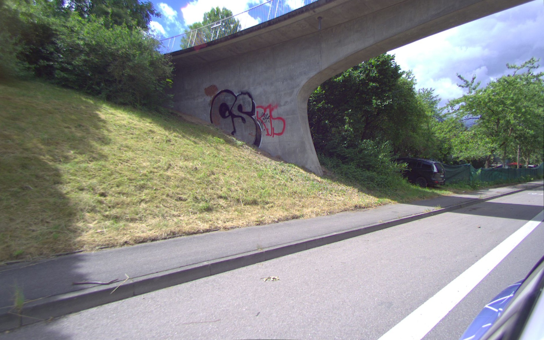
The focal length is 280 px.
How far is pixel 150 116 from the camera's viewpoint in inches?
494

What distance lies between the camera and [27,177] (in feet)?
17.6

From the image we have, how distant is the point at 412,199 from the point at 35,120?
13.3m

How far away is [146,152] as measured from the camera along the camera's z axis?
27.2 feet

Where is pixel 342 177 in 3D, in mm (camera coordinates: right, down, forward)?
(3531, 474, 13364)

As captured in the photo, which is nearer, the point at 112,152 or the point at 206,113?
the point at 112,152

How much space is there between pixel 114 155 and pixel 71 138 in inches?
43.9

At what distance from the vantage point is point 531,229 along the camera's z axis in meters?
6.91

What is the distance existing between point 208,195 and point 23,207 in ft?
12.1

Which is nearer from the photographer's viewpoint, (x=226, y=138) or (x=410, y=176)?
(x=226, y=138)

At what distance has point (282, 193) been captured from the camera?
908cm

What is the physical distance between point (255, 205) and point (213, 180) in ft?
4.89

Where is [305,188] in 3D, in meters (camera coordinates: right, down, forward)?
(1.32, 0.75, 10.14)

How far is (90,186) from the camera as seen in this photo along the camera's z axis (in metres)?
5.89

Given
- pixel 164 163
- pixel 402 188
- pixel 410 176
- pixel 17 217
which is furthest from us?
pixel 410 176

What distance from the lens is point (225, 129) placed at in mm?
17196

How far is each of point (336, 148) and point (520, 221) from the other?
9.79m

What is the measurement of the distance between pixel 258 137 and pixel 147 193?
1002cm

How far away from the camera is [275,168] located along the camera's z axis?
12.8 meters

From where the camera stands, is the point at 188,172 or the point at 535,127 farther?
the point at 535,127

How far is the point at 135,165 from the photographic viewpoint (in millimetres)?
7265

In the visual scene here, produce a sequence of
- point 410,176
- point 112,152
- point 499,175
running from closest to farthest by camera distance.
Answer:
point 112,152 < point 410,176 < point 499,175

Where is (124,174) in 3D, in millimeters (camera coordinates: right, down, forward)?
(-3442, 166, 6714)
